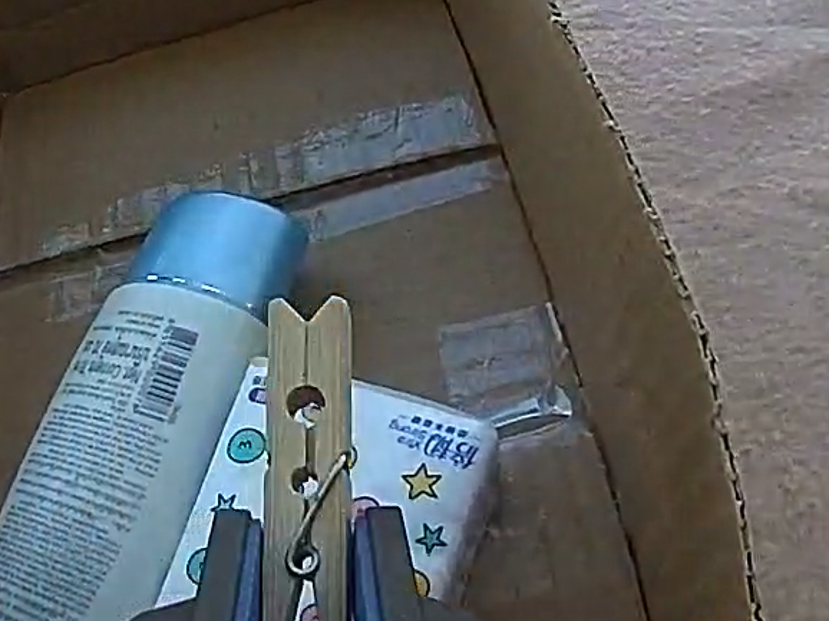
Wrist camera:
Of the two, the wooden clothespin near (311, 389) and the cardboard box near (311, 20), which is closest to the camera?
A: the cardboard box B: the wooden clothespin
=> B
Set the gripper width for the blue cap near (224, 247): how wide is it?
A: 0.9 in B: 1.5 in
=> B
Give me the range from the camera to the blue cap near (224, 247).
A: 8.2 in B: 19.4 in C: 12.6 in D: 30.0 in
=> A
